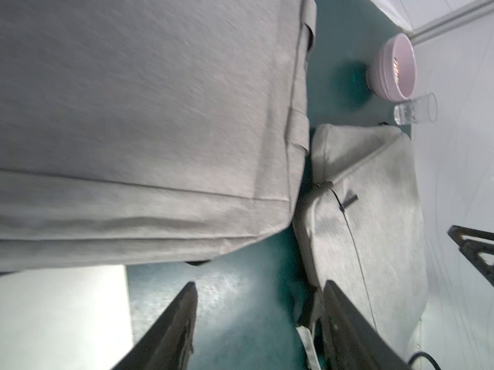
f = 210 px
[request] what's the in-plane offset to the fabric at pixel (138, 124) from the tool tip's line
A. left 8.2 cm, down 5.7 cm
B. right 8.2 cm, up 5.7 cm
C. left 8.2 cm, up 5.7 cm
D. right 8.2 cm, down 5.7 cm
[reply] C
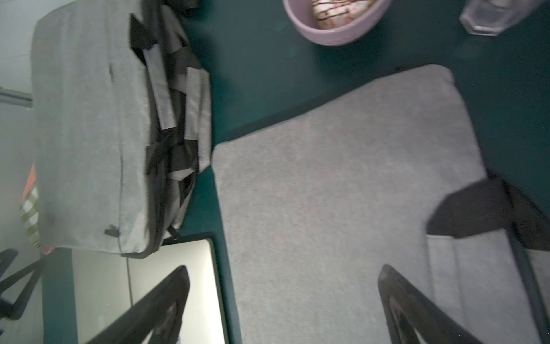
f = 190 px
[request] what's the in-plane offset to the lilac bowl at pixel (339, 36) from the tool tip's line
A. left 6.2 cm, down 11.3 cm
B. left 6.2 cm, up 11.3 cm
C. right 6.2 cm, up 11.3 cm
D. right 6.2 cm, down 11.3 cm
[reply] C
